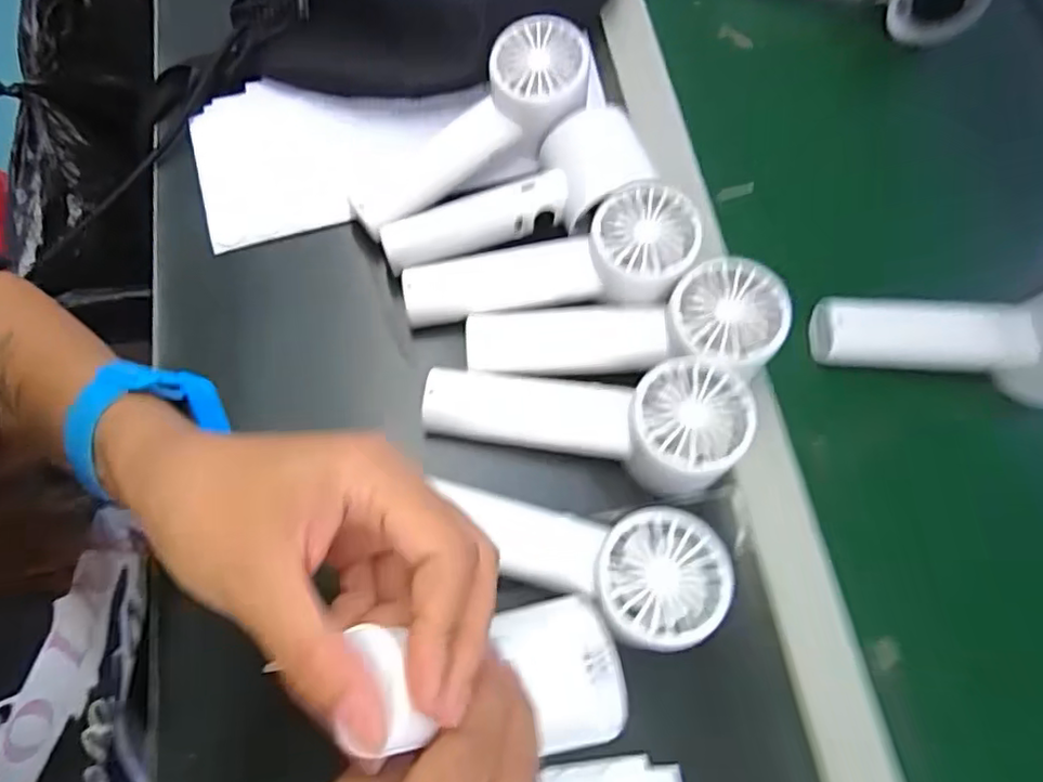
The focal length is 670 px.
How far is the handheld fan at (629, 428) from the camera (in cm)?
34.2
